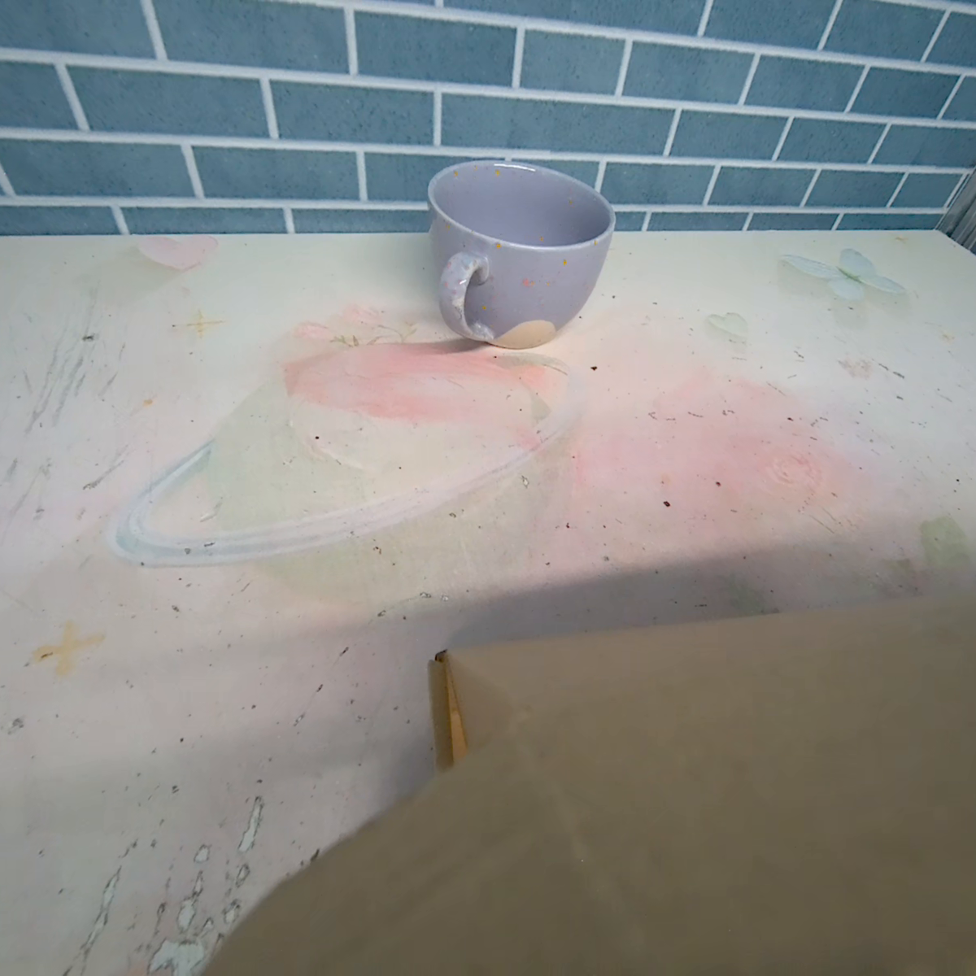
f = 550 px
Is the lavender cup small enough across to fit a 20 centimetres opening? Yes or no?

yes

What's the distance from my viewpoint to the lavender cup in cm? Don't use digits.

forty centimetres

